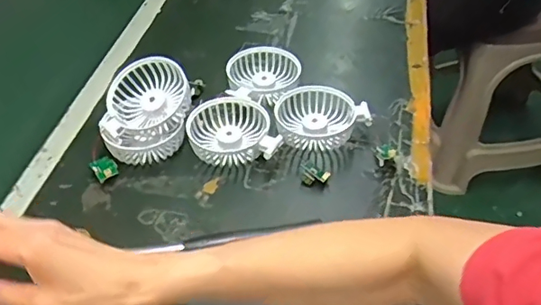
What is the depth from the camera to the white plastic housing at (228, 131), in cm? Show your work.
Edge pixels: (185, 129), (269, 129)
Physical span across the view ≈ 9.3 cm
Span in the image = 269 - 185 = 84 px
Focal length ≈ 530 px
Depth = focal length · physical span / span in the image = 530 · 9.3 / 84 = 58.7 cm
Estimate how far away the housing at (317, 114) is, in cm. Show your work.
Edge pixels: (275, 117), (371, 118)
Physical span across the view ≈ 11.2 cm
Span in the image = √((371 - 275)² + (118 - 117)²) = 96 px
Depth = focal length · physical span / span in the image = 530 · 11.2 / 96 = 61.8 cm
